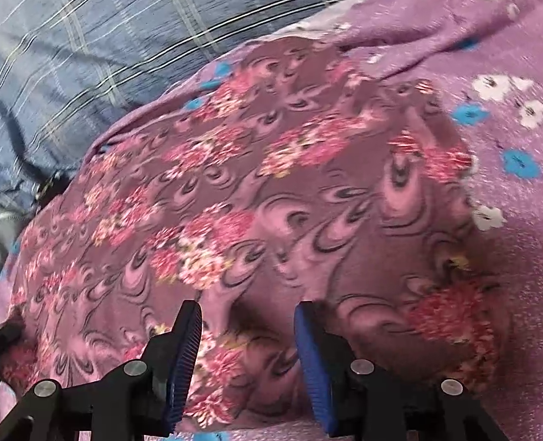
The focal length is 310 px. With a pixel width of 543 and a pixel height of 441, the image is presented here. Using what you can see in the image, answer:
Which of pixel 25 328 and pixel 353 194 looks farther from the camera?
pixel 25 328

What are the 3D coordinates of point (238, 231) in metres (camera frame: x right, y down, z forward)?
(-0.016, 0.005, 0.151)

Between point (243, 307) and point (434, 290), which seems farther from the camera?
point (243, 307)

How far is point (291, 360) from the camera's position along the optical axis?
0.113 meters

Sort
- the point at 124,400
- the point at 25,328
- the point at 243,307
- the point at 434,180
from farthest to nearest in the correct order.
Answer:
1. the point at 25,328
2. the point at 243,307
3. the point at 434,180
4. the point at 124,400

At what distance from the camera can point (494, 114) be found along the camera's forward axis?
0.142 meters

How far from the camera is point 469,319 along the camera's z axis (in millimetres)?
87

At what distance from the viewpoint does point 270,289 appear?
0.442ft

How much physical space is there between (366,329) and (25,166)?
0.565 meters

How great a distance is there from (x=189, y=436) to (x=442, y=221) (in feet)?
0.491

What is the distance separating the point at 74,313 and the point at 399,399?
0.202 m

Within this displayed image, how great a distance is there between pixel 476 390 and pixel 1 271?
1.831 ft

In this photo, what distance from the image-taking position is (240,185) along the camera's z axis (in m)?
0.176

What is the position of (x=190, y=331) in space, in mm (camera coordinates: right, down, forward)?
(-27, 38, 99)

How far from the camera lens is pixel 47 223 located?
0.315m

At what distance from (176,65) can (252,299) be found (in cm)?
31.8

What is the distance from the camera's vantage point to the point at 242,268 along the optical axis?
0.467ft

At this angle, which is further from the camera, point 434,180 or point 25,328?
point 25,328

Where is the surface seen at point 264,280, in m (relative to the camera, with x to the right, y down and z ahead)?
(-0.003, 0.027, 0.137)

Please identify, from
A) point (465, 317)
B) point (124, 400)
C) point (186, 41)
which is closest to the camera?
point (124, 400)

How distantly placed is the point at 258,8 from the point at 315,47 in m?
0.128

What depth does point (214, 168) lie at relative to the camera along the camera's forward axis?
21.1 cm

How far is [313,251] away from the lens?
130 mm
